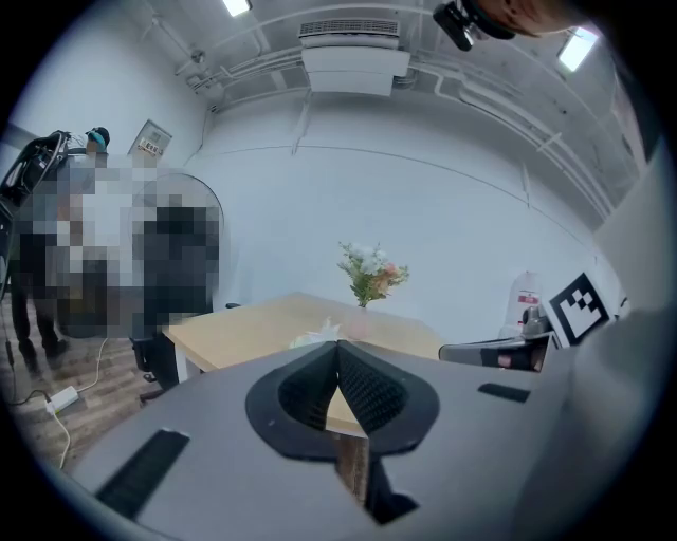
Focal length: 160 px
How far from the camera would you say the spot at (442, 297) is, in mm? Roughly 1119 mm
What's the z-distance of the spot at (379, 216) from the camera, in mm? Roughly 1226 mm
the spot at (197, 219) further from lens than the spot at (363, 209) No
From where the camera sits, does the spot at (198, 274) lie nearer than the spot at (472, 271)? Yes
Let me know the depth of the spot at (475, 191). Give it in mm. Roughly 1122 mm
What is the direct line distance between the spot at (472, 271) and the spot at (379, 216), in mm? Roughly 916 mm
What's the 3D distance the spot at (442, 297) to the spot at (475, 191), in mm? Roughly 1047 mm
